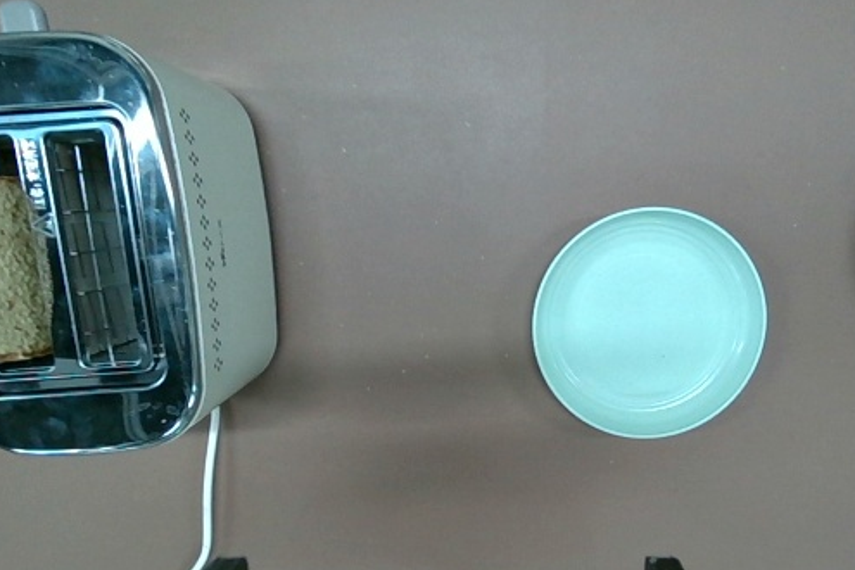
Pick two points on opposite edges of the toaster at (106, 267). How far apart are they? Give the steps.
Real span ≈ 24.3 cm
Opposite edges: (86, 34), (123, 448)
Span in the image = √((123 - 86)² + (448 - 34)²) = 416 px
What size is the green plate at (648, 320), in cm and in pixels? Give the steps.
Real span ≈ 19.9 cm
Opposite edges: (532, 323), (766, 323)
Span in the image = 766 - 532 = 234 px
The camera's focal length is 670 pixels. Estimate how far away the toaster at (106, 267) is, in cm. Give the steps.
Depth = focal length × real span / span in the image = 670 × 24.3 / 416 = 39.1 cm
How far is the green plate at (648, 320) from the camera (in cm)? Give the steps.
Depth = focal length × real span / span in the image = 670 × 19.9 / 234 = 57.0 cm
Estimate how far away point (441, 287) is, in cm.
58.0
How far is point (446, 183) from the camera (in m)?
0.567
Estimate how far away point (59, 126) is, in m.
0.376
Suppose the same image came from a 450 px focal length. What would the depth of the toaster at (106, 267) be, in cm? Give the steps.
Depth = focal length × real span / span in the image = 450 × 24.3 / 416 = 26.3 cm
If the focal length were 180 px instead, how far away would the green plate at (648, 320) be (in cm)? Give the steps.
Depth = focal length × real span / span in the image = 180 × 19.9 / 234 = 15.3 cm
